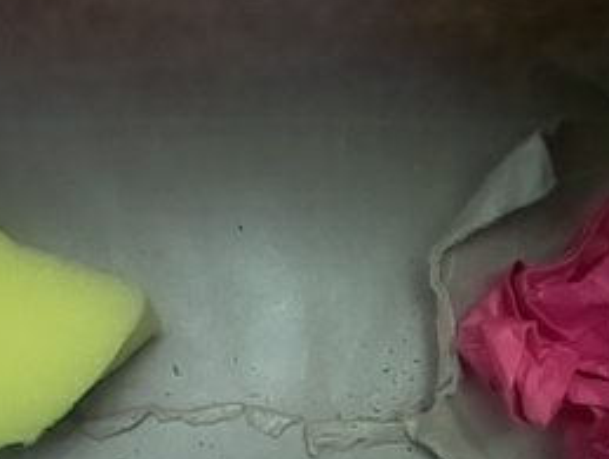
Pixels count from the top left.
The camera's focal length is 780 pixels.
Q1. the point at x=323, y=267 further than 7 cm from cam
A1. Yep.

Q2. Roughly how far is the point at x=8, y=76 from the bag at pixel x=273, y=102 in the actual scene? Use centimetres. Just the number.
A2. 5.5

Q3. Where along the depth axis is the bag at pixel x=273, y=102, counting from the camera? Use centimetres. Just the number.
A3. 17.0

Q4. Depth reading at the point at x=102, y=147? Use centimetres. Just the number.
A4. 16.3

